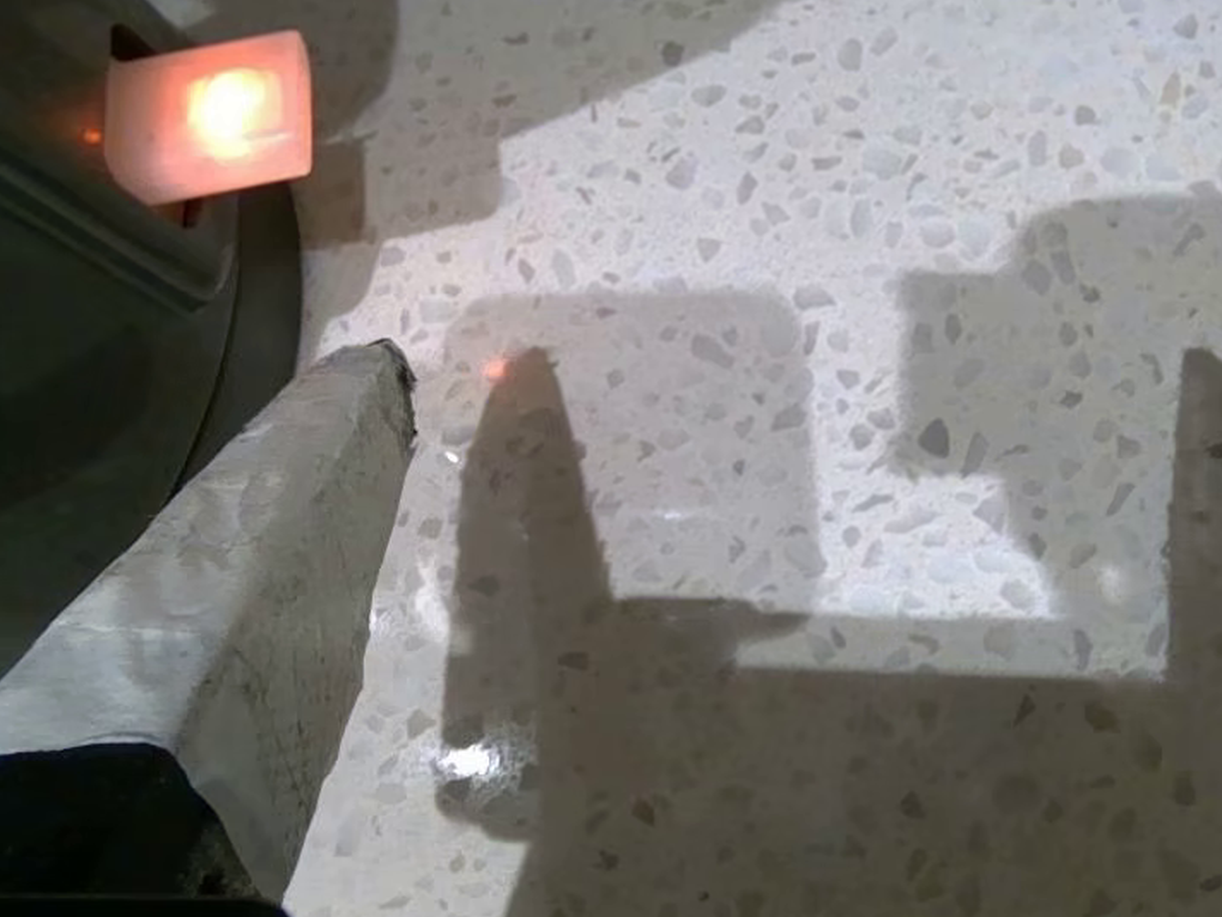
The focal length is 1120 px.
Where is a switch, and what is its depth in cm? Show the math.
Location: (208, 117)
Opposite edges: (102, 134), (314, 107)
Span in pixels = √((314 - 102)² + (134 - 107)²) = 214 px
Real span ≈ 2.3 cm
Distance from the camera = focal length · real span / span in pixels = 1120 · 2.3 / 214 = 12.0 cm
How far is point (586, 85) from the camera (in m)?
0.165
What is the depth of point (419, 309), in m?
0.158
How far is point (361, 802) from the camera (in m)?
0.138
